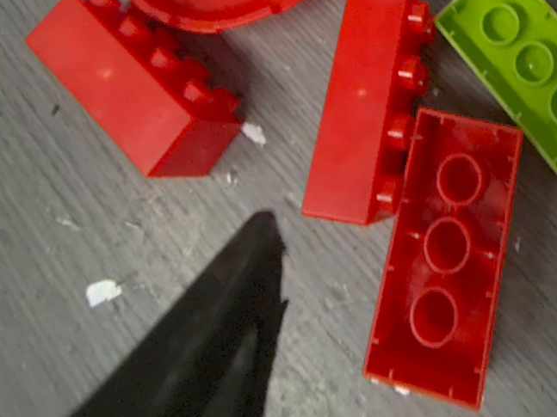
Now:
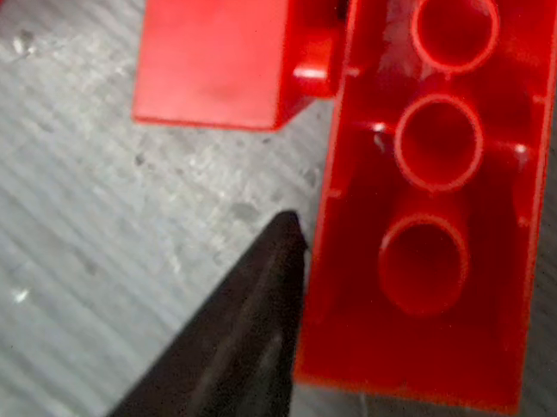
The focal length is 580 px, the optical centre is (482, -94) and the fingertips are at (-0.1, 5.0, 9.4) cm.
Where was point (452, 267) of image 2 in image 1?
[449, 320]
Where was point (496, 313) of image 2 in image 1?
[471, 350]
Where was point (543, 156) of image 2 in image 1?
[501, 260]
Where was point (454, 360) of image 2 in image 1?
[446, 376]
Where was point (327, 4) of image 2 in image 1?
[395, 162]
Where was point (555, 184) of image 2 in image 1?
[520, 291]
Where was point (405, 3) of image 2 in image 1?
[435, 165]
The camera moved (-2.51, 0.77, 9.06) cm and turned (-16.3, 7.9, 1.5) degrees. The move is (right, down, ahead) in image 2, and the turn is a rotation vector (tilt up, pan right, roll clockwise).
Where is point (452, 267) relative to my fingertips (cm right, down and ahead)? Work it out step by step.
Same point in image 1: (449, 320)
Lens distortion: small, but non-square pixels can throw off triangulation
Depth by eye: about 8.5 cm
Right of the camera: about -0.4 cm
Down from the camera: about 4.9 cm
Offset = (right, down, depth) - fingertips = (-0.4, 4.9, 8.5) - (-0.1, 5.0, 9.4) = (-0.3, -0.1, -0.9) cm
Between the fingers? yes
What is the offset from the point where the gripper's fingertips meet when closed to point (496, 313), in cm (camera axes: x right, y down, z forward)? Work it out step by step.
Same point in image 1: (471, 350)
Lens distortion: small, but non-square pixels can throw off triangulation
Depth by eye: about 8.7 cm
Right of the camera: about 0.2 cm
Down from the camera: about 5.7 cm
Offset = (right, down, depth) - fingertips = (0.2, 5.7, 8.7) - (-0.1, 5.0, 9.4) = (0.3, 0.7, -0.7) cm
Between the fingers? yes
